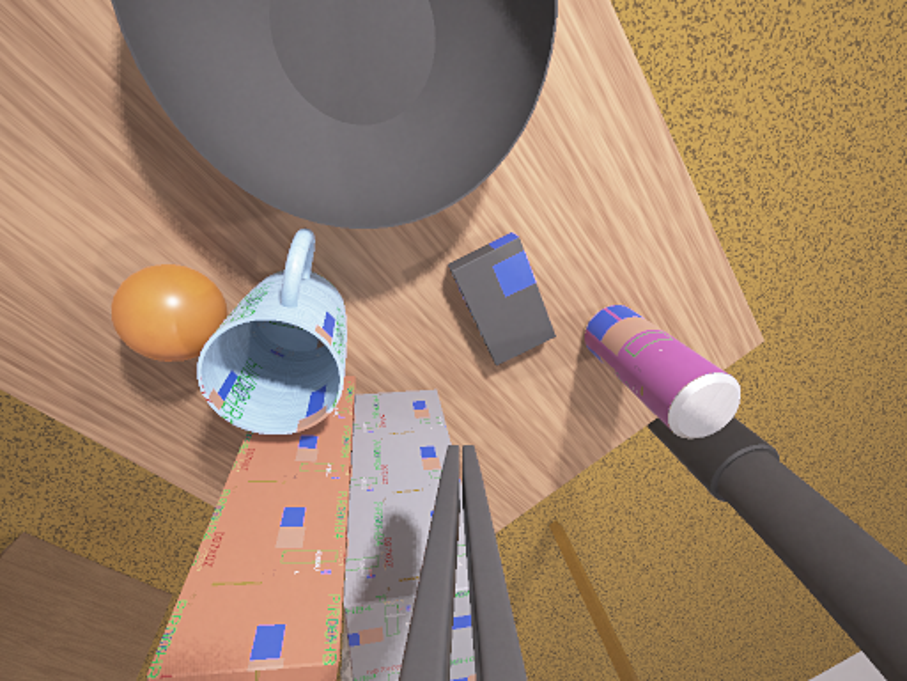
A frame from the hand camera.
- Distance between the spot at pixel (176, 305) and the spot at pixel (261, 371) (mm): 71 millimeters
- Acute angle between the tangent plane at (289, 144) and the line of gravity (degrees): 57°
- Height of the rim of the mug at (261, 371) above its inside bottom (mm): 104 millimeters
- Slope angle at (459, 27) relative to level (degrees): 26°
